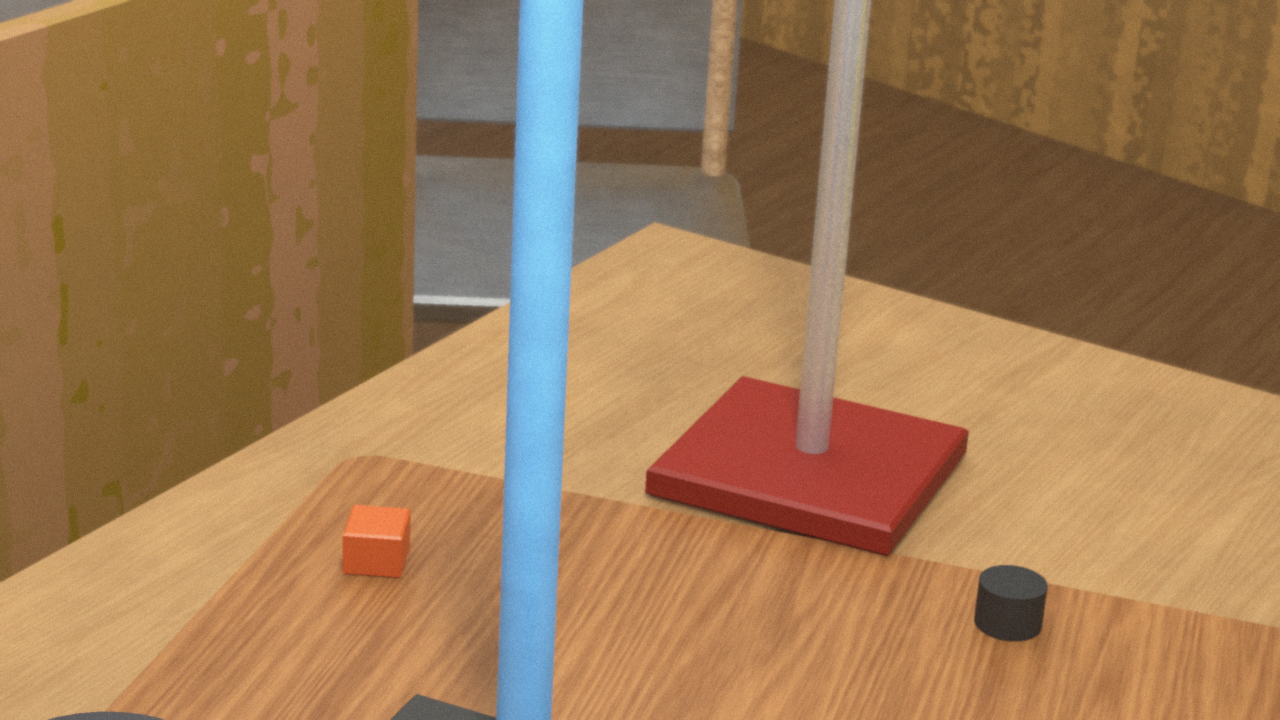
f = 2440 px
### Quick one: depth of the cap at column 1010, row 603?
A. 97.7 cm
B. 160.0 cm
A.

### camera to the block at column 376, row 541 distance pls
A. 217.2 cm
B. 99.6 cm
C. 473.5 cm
B.

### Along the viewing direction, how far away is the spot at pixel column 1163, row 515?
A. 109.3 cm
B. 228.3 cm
A.

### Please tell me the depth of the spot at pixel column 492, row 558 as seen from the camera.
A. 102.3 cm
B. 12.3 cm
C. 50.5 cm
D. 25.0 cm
A.

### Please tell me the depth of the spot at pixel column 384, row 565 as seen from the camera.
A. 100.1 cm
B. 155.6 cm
A.

